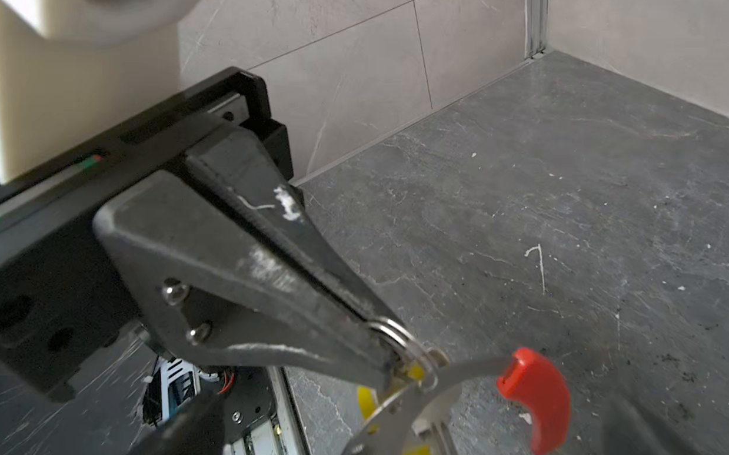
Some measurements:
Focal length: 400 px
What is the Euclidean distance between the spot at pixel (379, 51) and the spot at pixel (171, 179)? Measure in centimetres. 68.2
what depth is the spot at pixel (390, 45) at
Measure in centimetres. 72.1
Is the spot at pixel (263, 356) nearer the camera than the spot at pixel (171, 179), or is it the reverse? spot at pixel (171, 179)
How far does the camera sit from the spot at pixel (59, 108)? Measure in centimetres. 10.8
